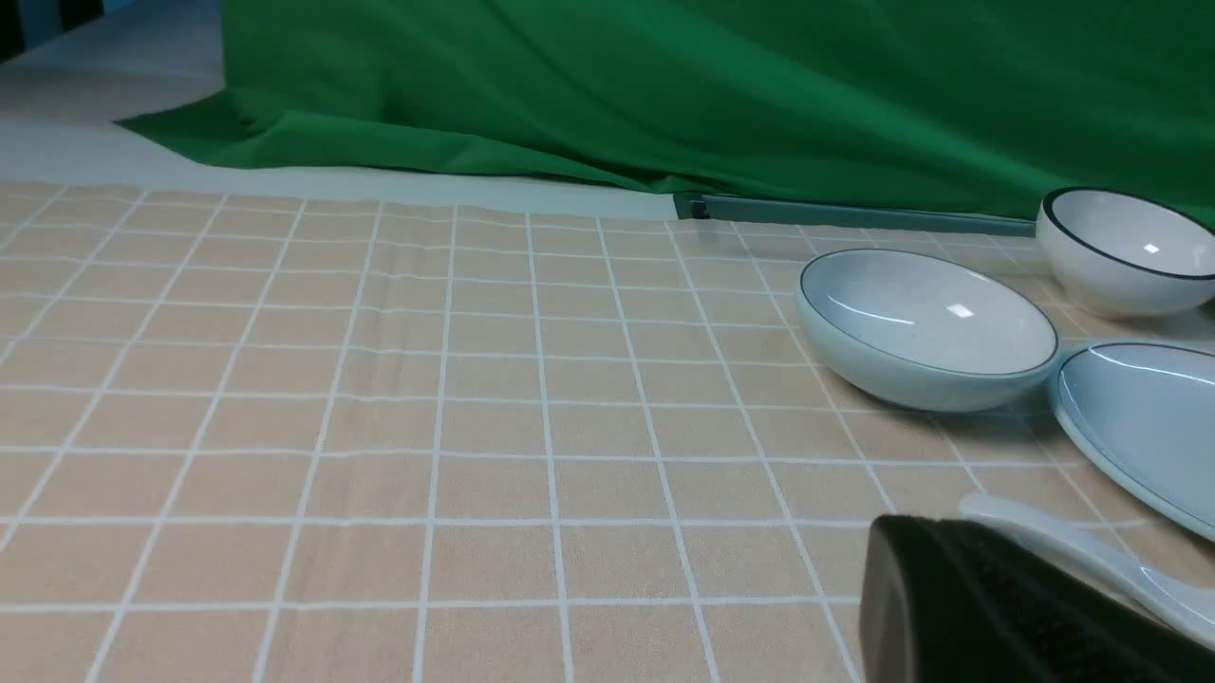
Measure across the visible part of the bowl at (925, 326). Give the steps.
True span ≈ 12.3 cm
Opposite edges: (797, 304), (1060, 364)
Span in the image = √((1060 − 797)² + (364 − 304)²) = 270 px
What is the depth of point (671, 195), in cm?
63.6
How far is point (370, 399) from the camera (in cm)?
38.8
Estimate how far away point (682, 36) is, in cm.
60.2
